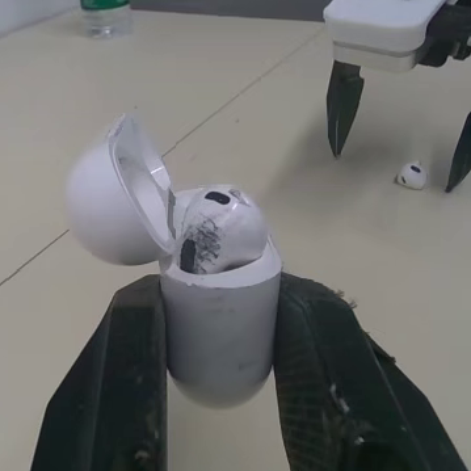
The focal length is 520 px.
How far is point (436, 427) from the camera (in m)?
0.062
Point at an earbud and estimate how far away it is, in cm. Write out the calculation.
Location: (223, 228)
Endpoints: (223, 186), (223, 270)
Span in the image = 270 - 186 = 84 px
Actual span: about 1.3 cm
Distance from the camera = focal length * actual span / span in the image = 520 * 1.3 / 84 = 8.0 cm
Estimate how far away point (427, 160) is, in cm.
34.6
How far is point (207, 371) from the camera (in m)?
0.084
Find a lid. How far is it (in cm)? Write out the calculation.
Location: (118, 196)
Endpoints: (109, 130), (130, 263)
Span in the image = sqrt((130 - 109)^2 + (263 - 130)^2) = 135 px
Actual span: about 2.1 cm
Distance from the camera = focal length * actual span / span in the image = 520 * 2.1 / 135 = 8.1 cm
